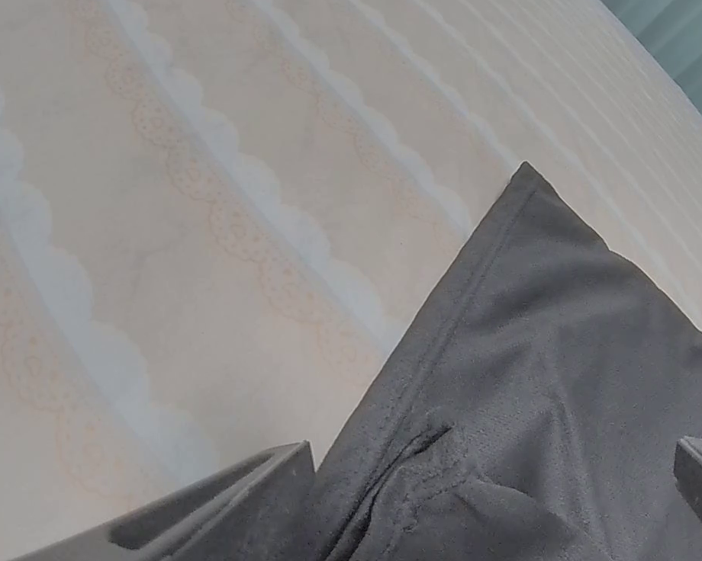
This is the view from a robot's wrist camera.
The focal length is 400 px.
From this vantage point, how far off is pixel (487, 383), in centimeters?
Roughly 15.0 cm.

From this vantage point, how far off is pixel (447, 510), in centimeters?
Roughly 11.9 cm.

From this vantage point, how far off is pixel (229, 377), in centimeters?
Roughly 12.5 cm.

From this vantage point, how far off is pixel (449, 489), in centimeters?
Roughly 12.4 cm.

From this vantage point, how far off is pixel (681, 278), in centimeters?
Roughly 26.5 cm.

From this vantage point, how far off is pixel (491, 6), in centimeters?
Roughly 36.9 cm.

